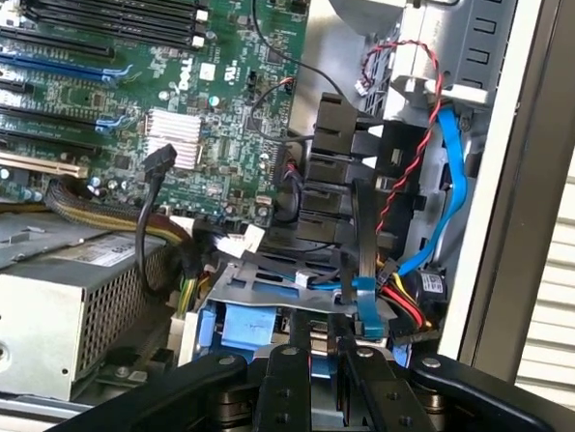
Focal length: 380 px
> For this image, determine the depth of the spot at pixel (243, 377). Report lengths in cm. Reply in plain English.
It's about 10.0 cm away.
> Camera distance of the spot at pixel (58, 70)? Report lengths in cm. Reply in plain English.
Roughly 31.9 cm.
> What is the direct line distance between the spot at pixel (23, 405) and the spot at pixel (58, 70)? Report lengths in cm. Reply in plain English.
Roughly 26.0 cm.
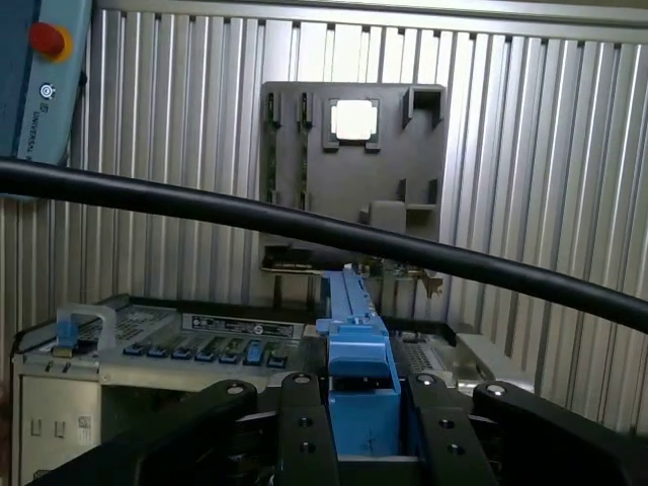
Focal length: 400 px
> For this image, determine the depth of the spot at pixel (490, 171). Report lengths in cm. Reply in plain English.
It's about 45.6 cm away.
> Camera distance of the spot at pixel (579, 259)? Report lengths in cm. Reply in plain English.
Roughly 46.1 cm.
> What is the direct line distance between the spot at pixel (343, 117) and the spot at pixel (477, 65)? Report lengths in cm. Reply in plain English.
Roughly 16.5 cm.
